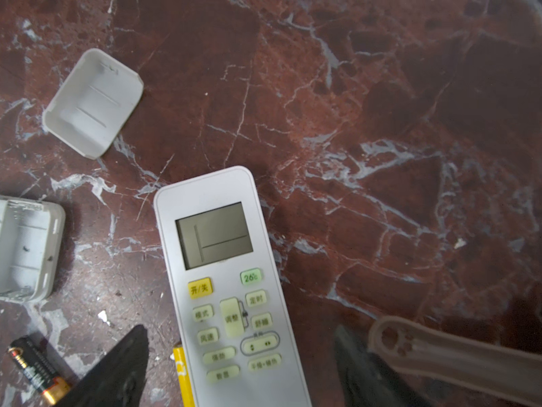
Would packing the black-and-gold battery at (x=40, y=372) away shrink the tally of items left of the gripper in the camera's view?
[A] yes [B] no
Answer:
A
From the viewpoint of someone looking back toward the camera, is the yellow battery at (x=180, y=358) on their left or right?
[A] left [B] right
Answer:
B
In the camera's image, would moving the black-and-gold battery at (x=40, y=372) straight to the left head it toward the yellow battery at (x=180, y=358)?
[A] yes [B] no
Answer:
B
